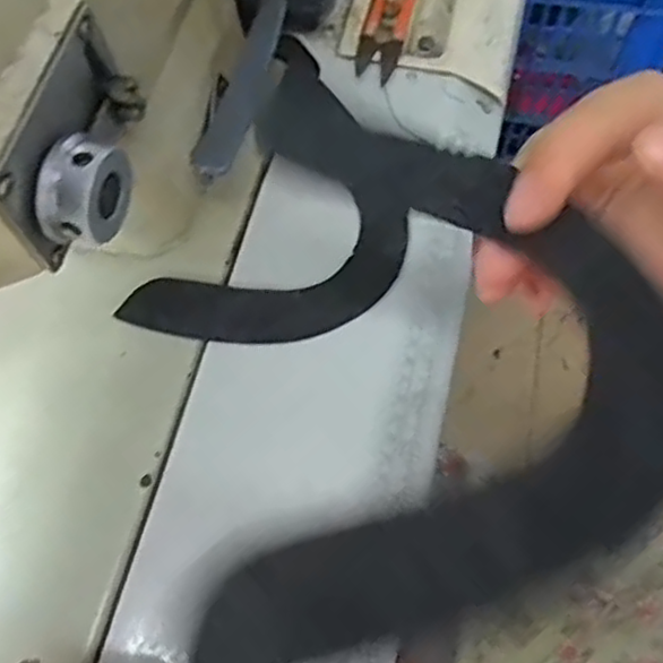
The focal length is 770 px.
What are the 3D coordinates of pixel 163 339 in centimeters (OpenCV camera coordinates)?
(-8.6, 0.4, 39.3)

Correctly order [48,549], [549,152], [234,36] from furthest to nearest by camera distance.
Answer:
[234,36]
[48,549]
[549,152]

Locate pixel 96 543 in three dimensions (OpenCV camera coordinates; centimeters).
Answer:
(-11.0, 9.8, 36.8)

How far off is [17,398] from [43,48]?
0.657 ft

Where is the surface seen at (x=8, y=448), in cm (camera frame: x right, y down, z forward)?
(-15.8, 5.7, 38.1)

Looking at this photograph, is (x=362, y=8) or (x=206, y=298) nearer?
(x=206, y=298)

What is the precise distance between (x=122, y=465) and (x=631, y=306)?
259mm

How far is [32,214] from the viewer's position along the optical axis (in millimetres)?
254

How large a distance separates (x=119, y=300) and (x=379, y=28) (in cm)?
23.7

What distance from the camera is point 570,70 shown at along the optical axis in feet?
2.442

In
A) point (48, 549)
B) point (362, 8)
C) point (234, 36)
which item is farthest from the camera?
point (362, 8)

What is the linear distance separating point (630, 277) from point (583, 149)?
0.125 feet

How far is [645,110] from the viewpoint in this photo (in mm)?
227

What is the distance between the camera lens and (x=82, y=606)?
1.173 feet

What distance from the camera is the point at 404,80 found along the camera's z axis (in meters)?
0.440

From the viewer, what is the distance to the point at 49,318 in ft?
1.301

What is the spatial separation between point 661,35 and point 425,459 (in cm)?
50.3

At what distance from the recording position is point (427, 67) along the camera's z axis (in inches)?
17.48

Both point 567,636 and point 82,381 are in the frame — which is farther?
point 567,636

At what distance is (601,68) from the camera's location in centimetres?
72.8

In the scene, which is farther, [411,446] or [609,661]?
[609,661]

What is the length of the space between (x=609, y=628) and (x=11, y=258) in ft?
1.270

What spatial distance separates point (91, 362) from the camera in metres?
0.393
